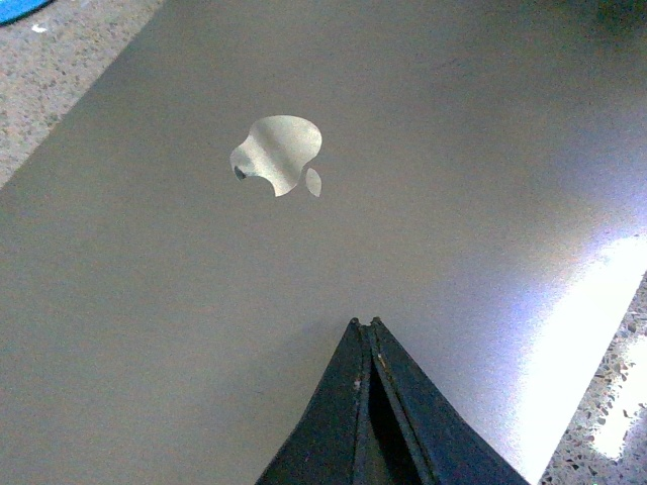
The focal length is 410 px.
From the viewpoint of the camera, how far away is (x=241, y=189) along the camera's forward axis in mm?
140

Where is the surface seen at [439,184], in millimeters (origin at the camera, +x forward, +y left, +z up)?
(125, -36, 20)

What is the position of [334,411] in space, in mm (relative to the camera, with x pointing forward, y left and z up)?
(69, -2, -28)

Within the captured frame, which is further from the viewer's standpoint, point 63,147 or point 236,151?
point 63,147

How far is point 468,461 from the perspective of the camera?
6.1cm

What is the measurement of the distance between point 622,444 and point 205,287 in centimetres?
12.1

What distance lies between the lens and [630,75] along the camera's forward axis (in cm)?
13.1

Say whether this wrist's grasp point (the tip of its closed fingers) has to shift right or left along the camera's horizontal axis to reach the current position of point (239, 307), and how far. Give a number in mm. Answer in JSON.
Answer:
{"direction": "left", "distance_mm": 34}

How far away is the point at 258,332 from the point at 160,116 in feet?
0.342

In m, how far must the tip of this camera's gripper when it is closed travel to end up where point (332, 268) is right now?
0.025

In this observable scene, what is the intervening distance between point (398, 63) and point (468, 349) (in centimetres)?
10.5

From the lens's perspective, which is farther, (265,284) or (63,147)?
(63,147)

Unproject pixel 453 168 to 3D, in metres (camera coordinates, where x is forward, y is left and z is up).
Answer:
(0.126, -0.041, 0.025)

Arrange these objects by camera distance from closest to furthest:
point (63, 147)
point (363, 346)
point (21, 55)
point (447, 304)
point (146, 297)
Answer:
point (363, 346) → point (447, 304) → point (146, 297) → point (63, 147) → point (21, 55)

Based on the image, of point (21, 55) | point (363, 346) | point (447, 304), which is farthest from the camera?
point (21, 55)

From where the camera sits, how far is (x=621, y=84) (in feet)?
0.427

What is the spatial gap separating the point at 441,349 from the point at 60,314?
0.124 meters

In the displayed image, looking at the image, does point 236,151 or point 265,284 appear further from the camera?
point 236,151

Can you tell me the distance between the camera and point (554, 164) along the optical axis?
0.398ft

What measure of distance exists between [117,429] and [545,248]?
0.434 ft

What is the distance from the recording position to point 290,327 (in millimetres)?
116

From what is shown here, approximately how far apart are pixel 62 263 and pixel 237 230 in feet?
0.221

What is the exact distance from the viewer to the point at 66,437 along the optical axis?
119 mm

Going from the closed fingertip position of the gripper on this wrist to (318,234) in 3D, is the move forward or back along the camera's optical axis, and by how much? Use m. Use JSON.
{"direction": "forward", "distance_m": 0.024}

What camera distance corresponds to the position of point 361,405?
0.231 feet

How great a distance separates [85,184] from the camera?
0.159 meters

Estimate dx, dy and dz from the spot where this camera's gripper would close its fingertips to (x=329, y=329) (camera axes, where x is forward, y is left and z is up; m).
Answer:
(0.012, 0.007, -0.001)
